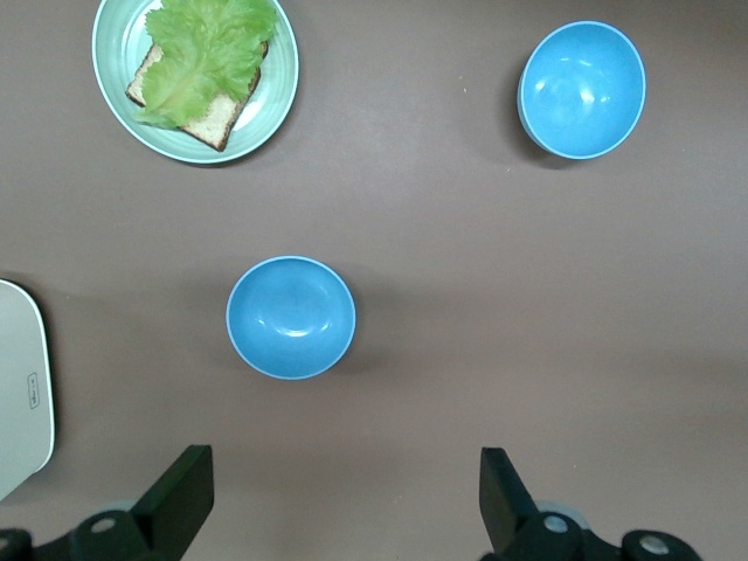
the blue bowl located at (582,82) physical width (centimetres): 13.2
